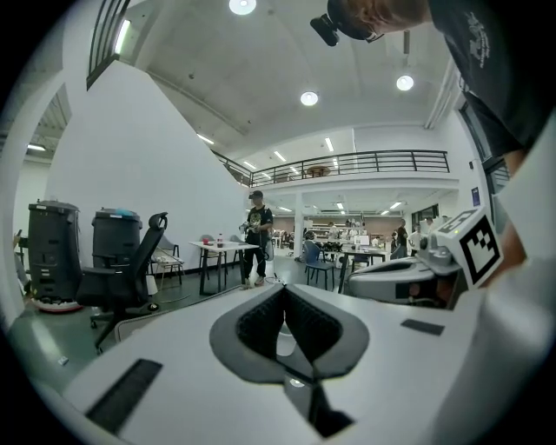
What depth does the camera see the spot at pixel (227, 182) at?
3.02 m.
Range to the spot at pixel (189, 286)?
1.70 m.
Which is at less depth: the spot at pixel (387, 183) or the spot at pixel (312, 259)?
The spot at pixel (312, 259).
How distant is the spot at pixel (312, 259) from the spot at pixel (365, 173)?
3.05 m.
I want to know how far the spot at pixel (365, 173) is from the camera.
3.33 m.
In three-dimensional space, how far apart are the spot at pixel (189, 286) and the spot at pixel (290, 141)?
6.08 m.
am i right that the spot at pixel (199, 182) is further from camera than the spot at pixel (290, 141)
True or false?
False.
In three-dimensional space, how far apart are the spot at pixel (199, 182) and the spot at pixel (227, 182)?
0.76 m.
